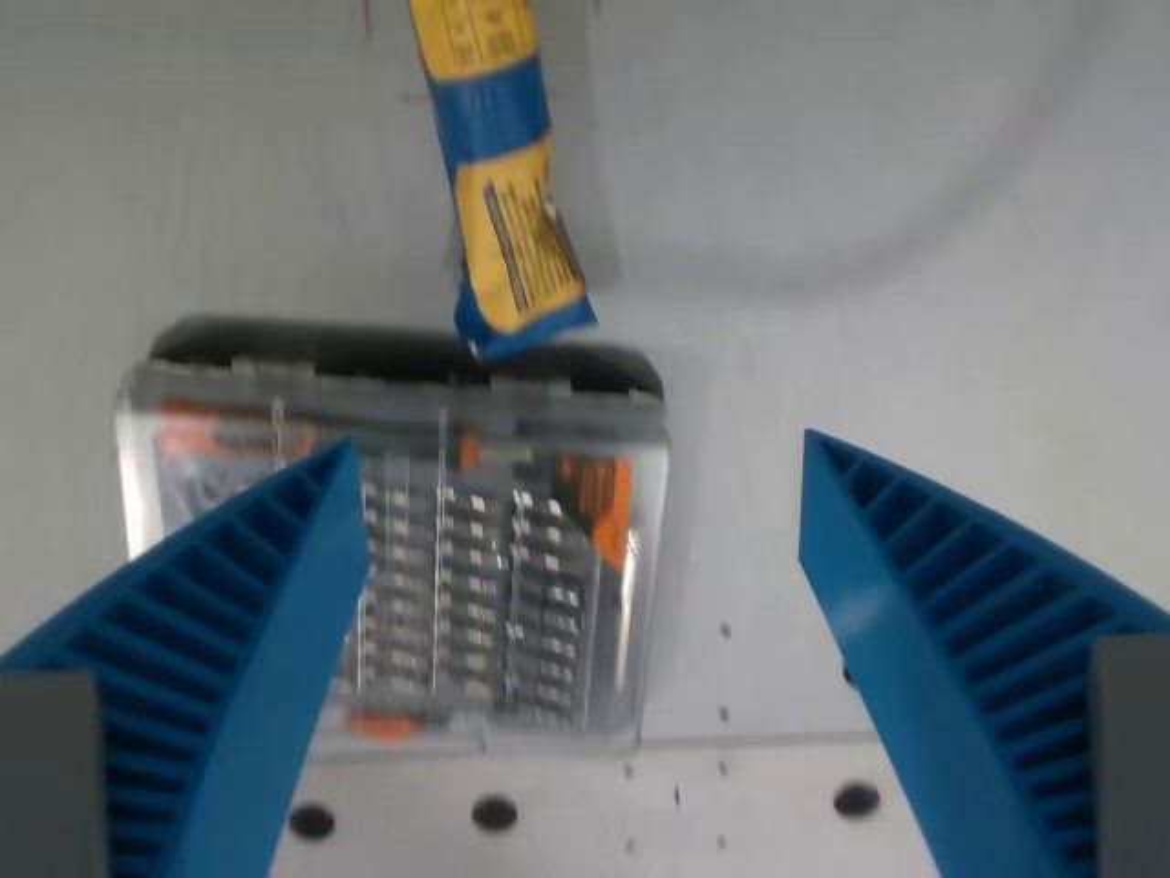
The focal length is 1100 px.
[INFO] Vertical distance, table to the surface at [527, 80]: 3 cm.
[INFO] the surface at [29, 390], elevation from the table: 0 cm.
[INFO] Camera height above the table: 34 cm.
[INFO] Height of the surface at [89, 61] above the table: 0 cm.
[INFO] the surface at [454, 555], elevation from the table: 2 cm.
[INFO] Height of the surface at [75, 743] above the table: 27 cm.
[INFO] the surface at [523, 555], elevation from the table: 2 cm.
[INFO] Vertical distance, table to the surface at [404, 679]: 2 cm.
